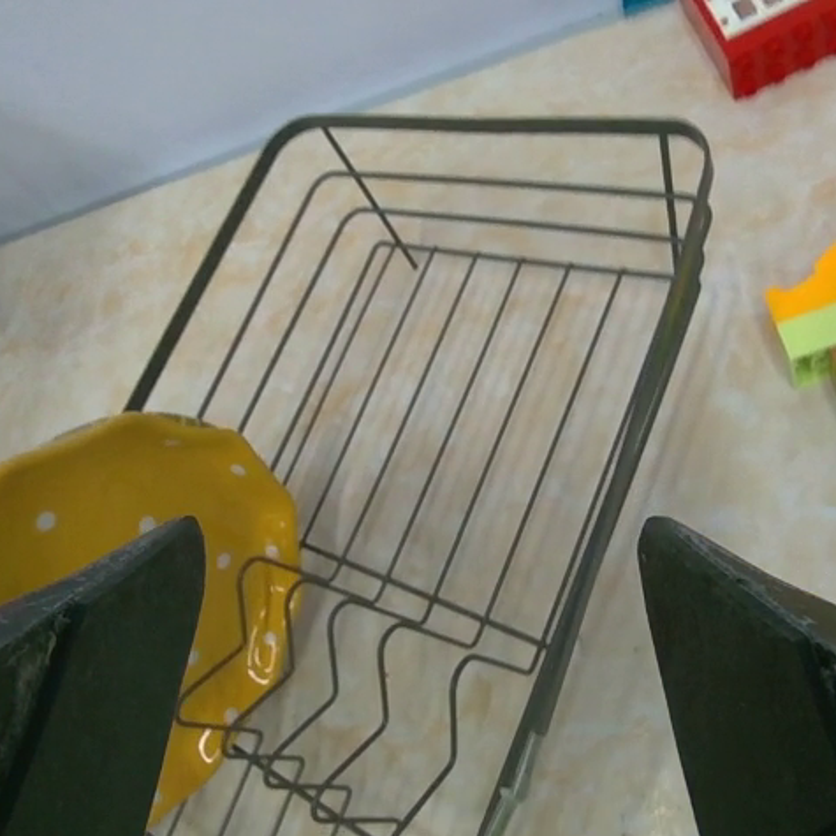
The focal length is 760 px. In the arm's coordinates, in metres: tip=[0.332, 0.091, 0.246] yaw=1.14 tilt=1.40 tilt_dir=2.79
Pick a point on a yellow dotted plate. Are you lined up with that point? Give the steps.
Yellow dotted plate: pixel (138, 470)
Spot straight below the gripper: (663, 705)
Offset right in the image ≈ -0.167 m
Offset up in the image ≈ 0.081 m
Image right, in the arm's axes = (cos(yaw), sin(yaw)) = (cos(1.14), sin(1.14)) = (0.418, 0.909)
Image up, in the arm's axes = (-sin(yaw), cos(yaw)) = (-0.909, 0.418)
Move = offset right × image right + offset up × image up = -0.167 × (0.418, 0.909) + 0.081 × (-0.909, 0.418) = (-0.143, -0.118) m
Goal = tip + move = (0.332, 0.091) + (-0.143, -0.118) = (0.189, -0.027) m
Length of the move = √((-0.143)² + (-0.118)²) = 0.185 m
Lined up (within 0.02 m)? 0.185 ≥ 0.02, so no
